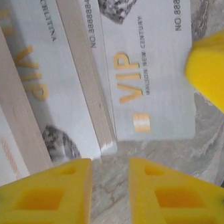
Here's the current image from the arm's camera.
sideways offset the credit cards at 46,74 vs gripper
[1] right 3cm
[2] left 3cm
2

please estimate depth for the credit cards at 46,74
[1] 12cm
[2] 26cm
[3] 18cm
1

On the wrist camera, does the arm need to shift up or down to be pointed dead at the credit cards at 46,74?
[1] down
[2] up
2

